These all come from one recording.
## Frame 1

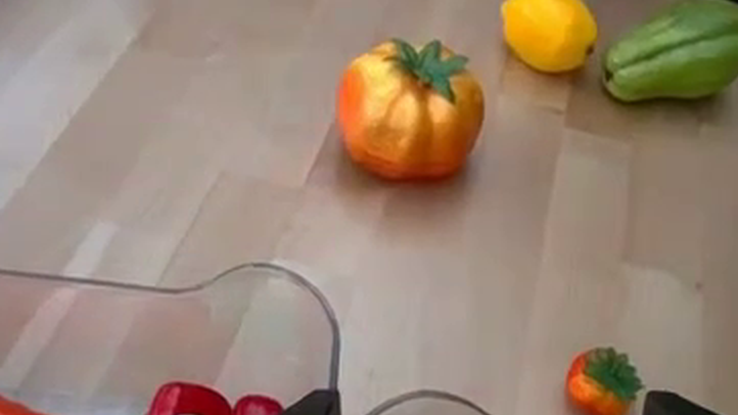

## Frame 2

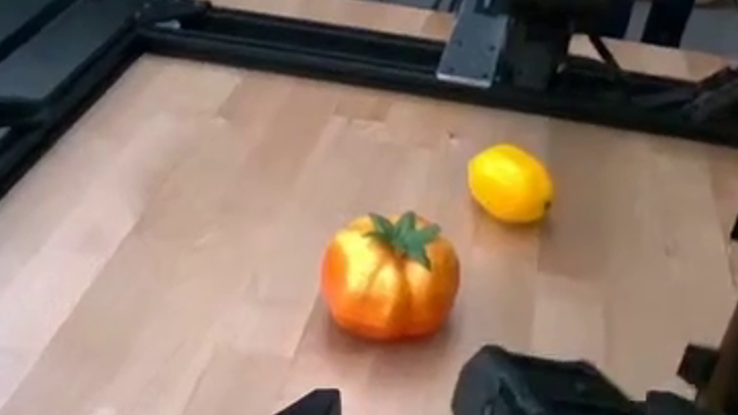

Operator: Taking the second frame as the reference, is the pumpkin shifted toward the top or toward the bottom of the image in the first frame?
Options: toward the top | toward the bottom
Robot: toward the top
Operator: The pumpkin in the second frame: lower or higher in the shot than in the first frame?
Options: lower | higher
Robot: lower
